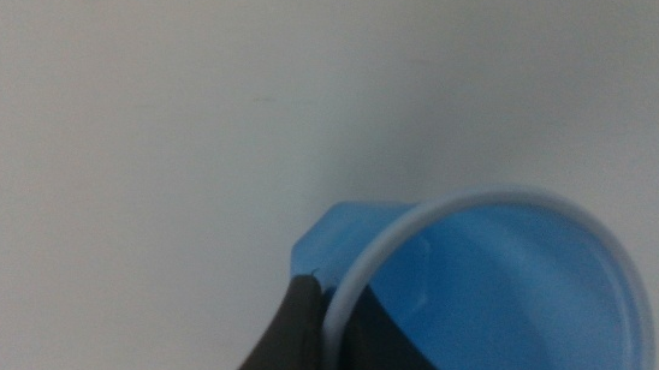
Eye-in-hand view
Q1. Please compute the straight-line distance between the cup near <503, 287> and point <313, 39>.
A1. 10.5 cm.

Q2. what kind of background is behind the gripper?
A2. plain greyish surface

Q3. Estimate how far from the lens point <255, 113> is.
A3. 19.2 cm.

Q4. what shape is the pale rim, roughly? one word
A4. round

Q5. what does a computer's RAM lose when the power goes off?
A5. its stored data

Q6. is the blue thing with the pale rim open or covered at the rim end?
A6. open at the rim

